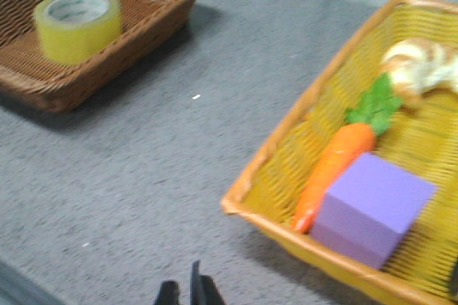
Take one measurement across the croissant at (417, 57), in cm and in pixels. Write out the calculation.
True size ≈ 5.8 cm
Edges: (410, 38), (429, 89)
Size in the image = √((429 − 410)² + (89 − 38)²) = 54 px
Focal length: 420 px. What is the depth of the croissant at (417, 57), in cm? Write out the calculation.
Distance = focal length × true size ÷ size in the image = 420 × 5.8 ÷ 54 = 45.1 cm
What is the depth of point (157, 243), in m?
0.380
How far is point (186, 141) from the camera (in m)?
0.471
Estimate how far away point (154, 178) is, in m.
0.435
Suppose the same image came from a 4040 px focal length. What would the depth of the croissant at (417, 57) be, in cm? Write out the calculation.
Distance = focal length × true size ÷ size in the image = 4040 × 5.8 ÷ 54 = 433.9 cm
